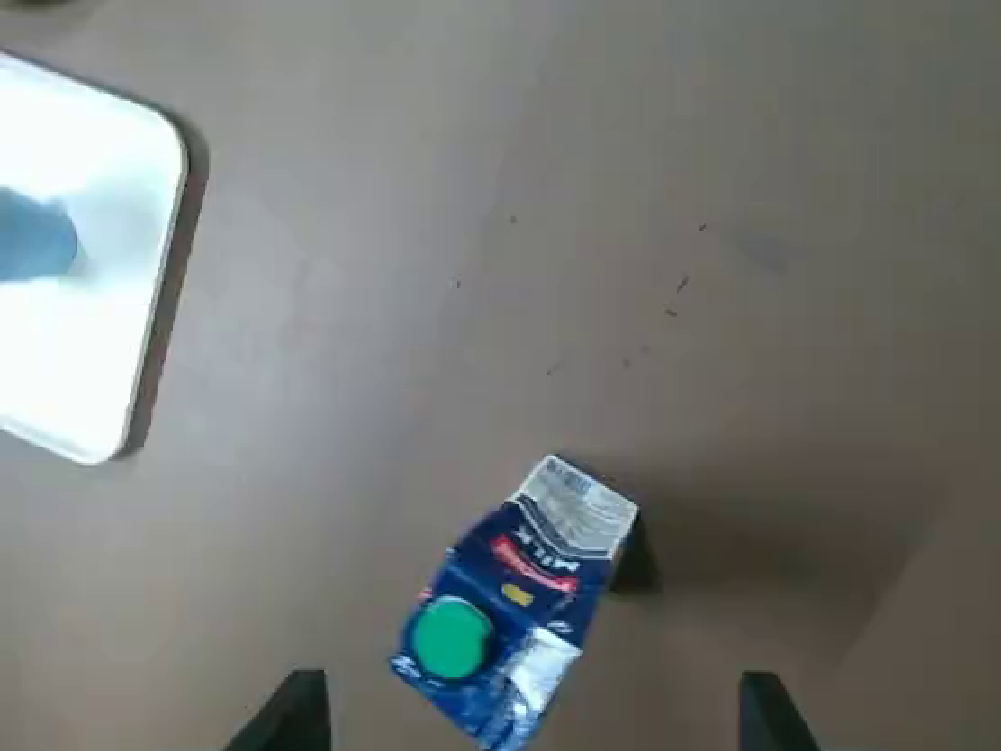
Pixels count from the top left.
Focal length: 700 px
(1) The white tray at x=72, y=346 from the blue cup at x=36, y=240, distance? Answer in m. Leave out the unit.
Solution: 0.080
